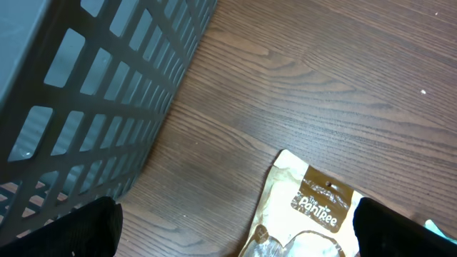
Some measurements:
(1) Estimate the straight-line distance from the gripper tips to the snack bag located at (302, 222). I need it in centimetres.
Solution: about 24.4 cm
